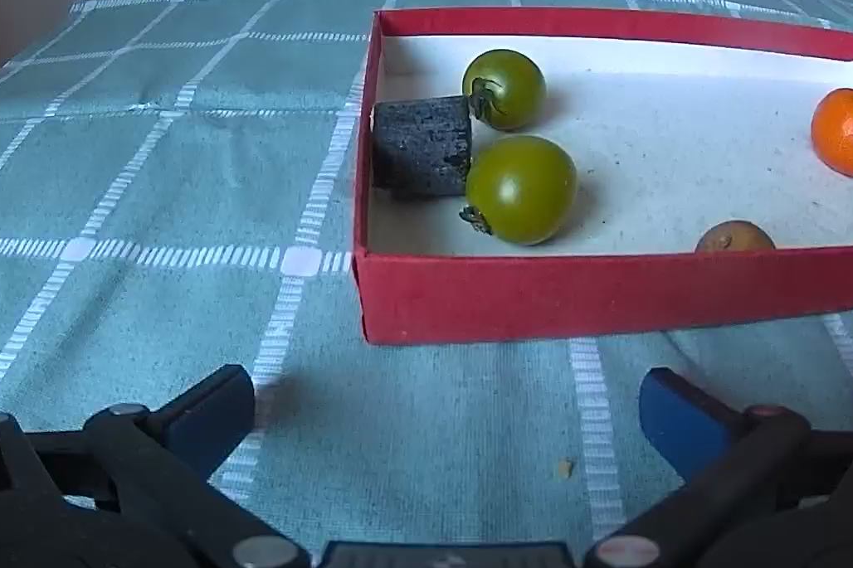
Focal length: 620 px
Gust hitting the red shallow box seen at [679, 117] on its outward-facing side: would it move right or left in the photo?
left
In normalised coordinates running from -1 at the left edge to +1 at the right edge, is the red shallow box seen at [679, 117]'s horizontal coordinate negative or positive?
positive
